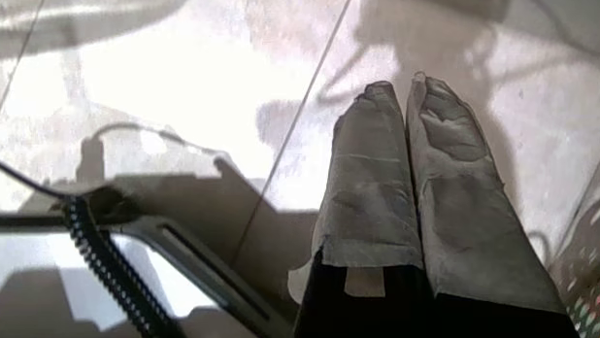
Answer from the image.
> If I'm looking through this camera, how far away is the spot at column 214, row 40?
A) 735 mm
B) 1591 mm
A
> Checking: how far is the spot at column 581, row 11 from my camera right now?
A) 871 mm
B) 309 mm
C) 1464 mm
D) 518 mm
D
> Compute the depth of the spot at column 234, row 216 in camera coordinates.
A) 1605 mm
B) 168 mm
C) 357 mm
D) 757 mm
D
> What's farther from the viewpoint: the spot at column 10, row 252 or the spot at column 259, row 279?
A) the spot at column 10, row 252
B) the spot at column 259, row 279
B
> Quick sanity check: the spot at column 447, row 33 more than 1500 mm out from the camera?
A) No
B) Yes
A
